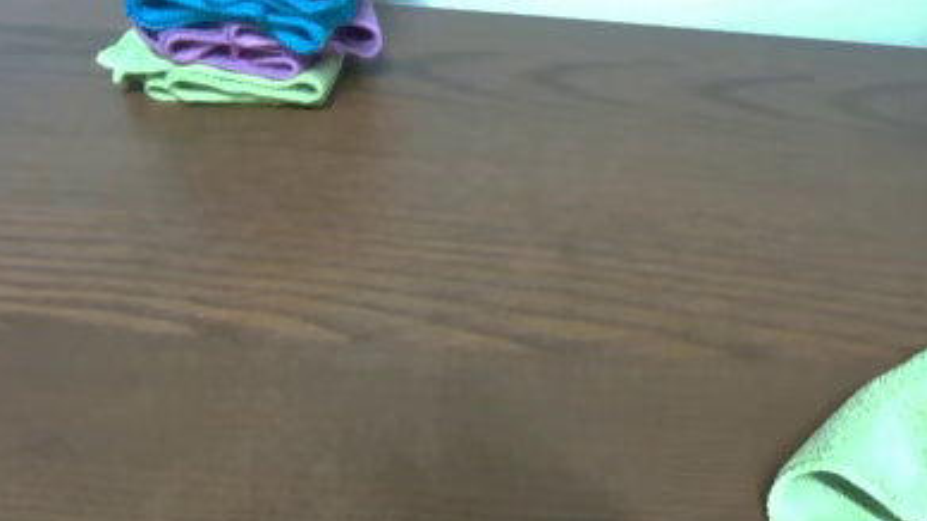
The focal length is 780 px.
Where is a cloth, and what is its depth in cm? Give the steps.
Pixel: (170, 82)
Endpoints: (96, 60), (331, 87)
Size in pixels = sqrt((331 - 96)^2 + (87 - 60)^2) = 237 px
Real size: about 13.9 cm
Depth = focal length * real size / size in pixels = 780 * 13.9 / 237 = 45.7 cm
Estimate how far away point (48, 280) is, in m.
0.33
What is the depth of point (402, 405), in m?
0.30
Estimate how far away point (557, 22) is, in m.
0.57
